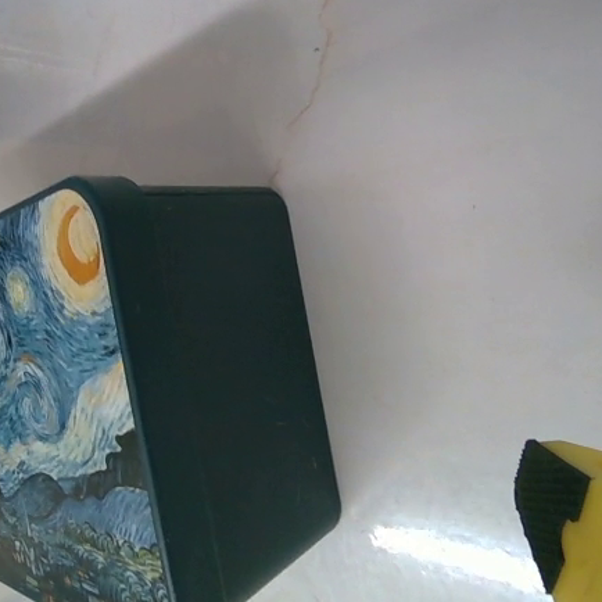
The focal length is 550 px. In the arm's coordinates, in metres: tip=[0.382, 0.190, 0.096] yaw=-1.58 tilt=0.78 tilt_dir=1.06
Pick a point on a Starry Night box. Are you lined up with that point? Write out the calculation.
Starry Night box: at (114, 328)
Going straight down, the gripper lands at: (445, 361)
Error right in the image ≈ -0.052 m
Error up in the image ≈ 0.015 m
Image right, in the arm's axes = (cos(yaw), sin(yaw)) = (cos(-1.58), sin(-1.58)) = (-0.009, -1.000)
Image up, in the arm's axes = (-sin(yaw), cos(yaw)) = (1.000, -0.009)
Move = error right · image right + error up · image up = -0.052 · (-0.009, -1.000) + 0.015 · (1.000, -0.009) = (0.015, 0.052) m
Goal = tip + move = (0.382, 0.190) + (0.015, 0.052) = (0.397, 0.242) m
Length of the move = √(0.015² + 0.052²) = 0.054 m
Lined up (within 0.02 m)? 0.054 ≥ 0.02, so no
